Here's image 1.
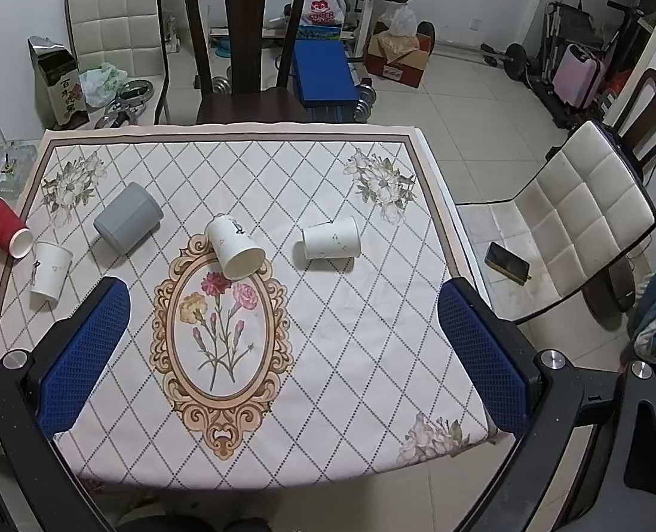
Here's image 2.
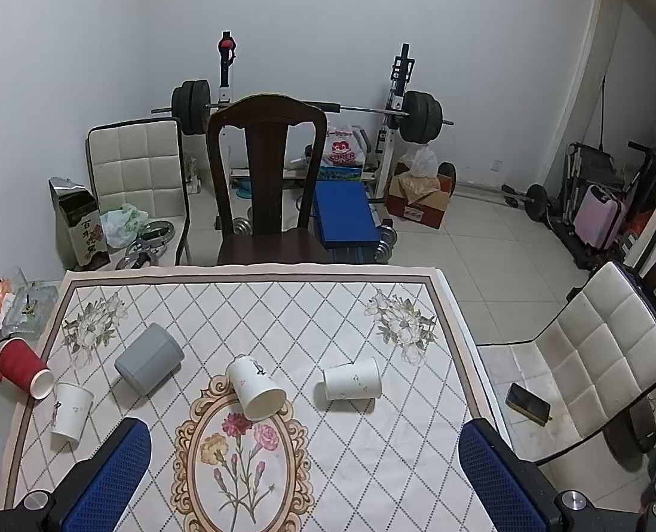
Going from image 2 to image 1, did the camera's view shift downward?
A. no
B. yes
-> B.
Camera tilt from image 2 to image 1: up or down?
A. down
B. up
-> A.
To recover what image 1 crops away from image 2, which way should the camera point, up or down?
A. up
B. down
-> A.
